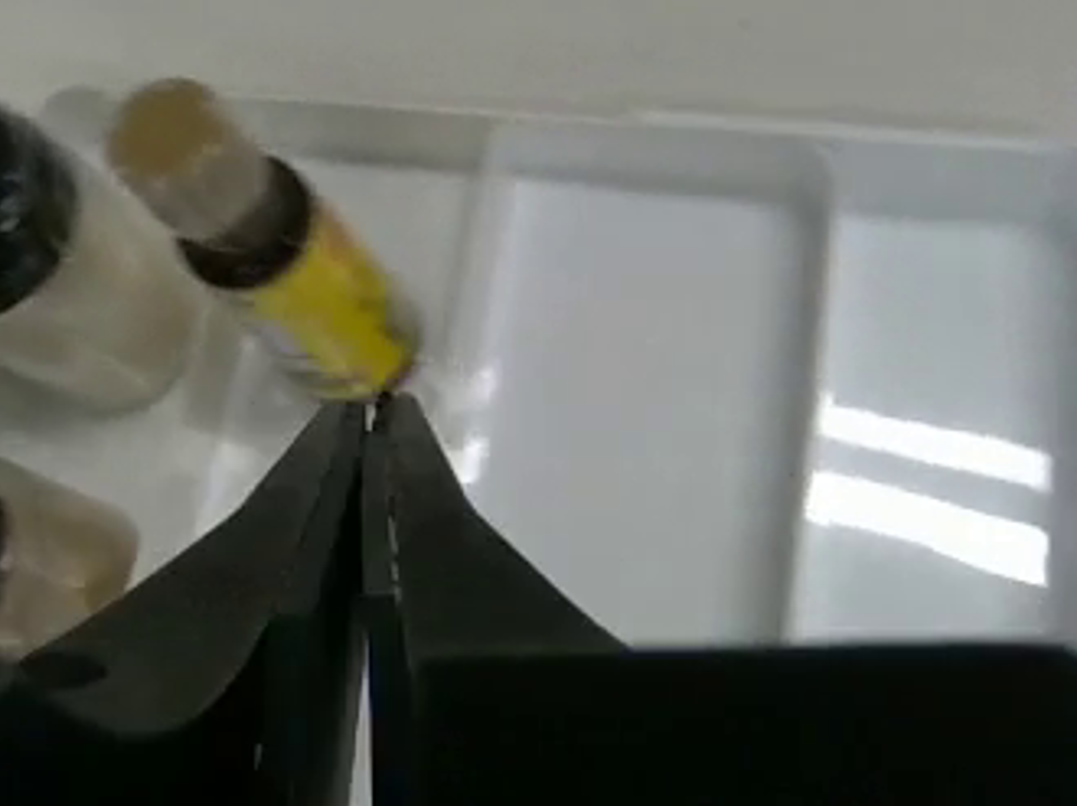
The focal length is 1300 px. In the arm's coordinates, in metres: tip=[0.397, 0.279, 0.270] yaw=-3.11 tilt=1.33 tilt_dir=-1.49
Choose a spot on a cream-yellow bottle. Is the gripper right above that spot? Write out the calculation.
Cream-yellow bottle: pixel (256, 230)
Going straight down, the gripper lands at: (596, 691)
Offset right in the image ≈ -0.059 m
Offset up in the image ≈ 0.090 m
Image right, in the arm's axes = (cos(yaw), sin(yaw)) = (cos(-3.11), sin(-3.11)) = (-1.000, -0.032)
Image up, in the arm's axes = (-sin(yaw), cos(yaw)) = (0.032, -1.000)
Move = offset right × image right + offset up × image up = -0.059 × (-1.000, -0.032) + 0.090 × (0.032, -1.000) = (0.062, -0.088) m
Target = tip + move = (0.397, 0.279) + (0.062, -0.088) = (0.459, 0.191) m
Distance to move = √(0.062² + (-0.088)²) = 0.108 m
Lined up (within 0.02 m)? 0.108 ≥ 0.02, so no
